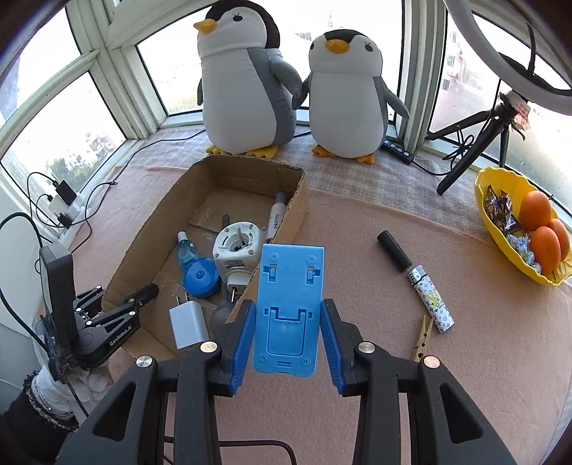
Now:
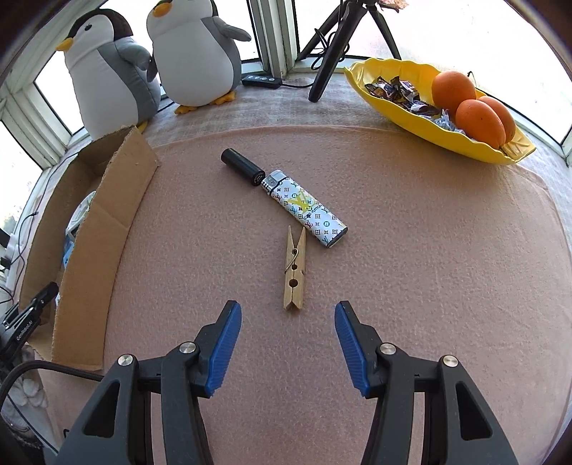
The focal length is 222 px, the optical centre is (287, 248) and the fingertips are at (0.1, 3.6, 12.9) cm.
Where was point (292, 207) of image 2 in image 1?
[428, 301]
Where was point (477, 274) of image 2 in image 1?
[509, 364]
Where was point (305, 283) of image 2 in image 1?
[423, 354]
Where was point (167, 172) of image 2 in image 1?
[317, 223]
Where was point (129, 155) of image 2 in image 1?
[298, 202]
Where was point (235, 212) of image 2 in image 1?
[385, 290]
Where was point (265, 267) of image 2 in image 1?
[402, 339]
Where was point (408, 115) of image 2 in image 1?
[503, 241]
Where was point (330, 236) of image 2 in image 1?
[445, 328]
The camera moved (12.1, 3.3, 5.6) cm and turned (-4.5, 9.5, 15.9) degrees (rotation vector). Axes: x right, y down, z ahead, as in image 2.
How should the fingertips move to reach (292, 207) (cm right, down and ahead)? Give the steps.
Match in image 1: (428, 301)
Lens distortion: too large to triangulate
Depth by eye ≈ 16.9 cm
Right of the camera = (x - centre x) × depth / focal length = (292 - 287) × 16.9 / 222 = 0.4 cm
Down from the camera = (y - centre y) × depth / focal length = (207 - 248) × 16.9 / 222 = -3.1 cm
From the fingertips = (right, down, depth) - fingertips = (0.4, -3.1, 16.9) - (0.1, 3.6, 12.9) = (0.3, -6.7, 4.0) cm
Between the fingers? no
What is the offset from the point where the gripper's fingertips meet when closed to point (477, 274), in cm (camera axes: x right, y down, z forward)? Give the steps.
Match in image 1: (509, 364)
Lens distortion: too large to triangulate
Depth by eye ≈ 13.8 cm
Right of the camera ≈ 16.4 cm
Down from the camera ≈ 2.2 cm
From the fingertips = (right, down, depth) - fingertips = (16.4, 2.2, 13.8) - (0.1, 3.6, 12.9) = (16.3, -1.4, 0.9) cm
Between the fingers? no
